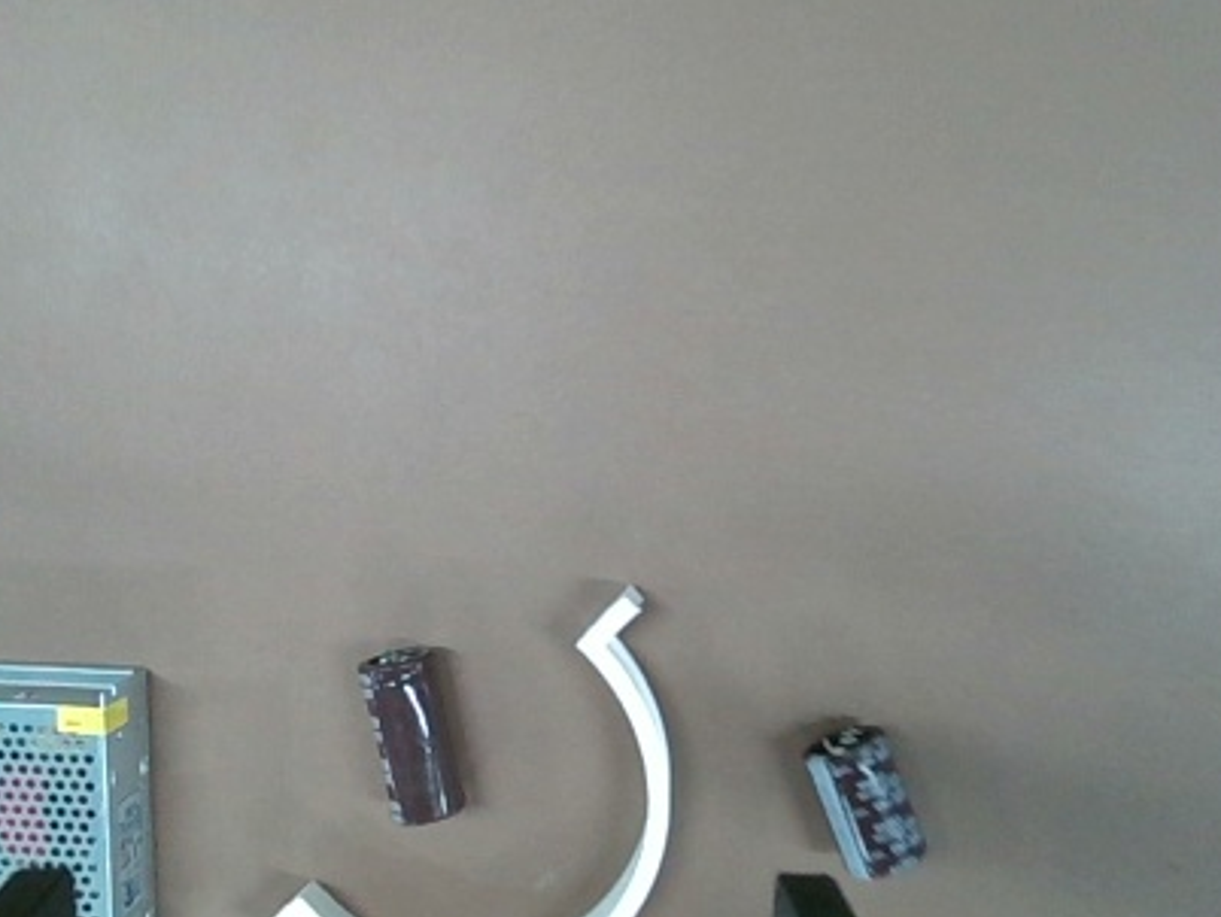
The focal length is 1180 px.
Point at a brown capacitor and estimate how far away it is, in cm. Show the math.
Location: (408, 733)
Edges: (393, 652), (432, 821)
Size in the image = sqrt((432 - 393)^2 + (821 - 652)^2) = 173 px
True size ≈ 6.4 cm
Distance from the camera = focal length * true size / size in the image = 1180 * 6.4 / 173 = 43.7 cm
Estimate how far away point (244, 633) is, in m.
0.47
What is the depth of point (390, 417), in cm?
44.9
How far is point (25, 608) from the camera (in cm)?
47.8
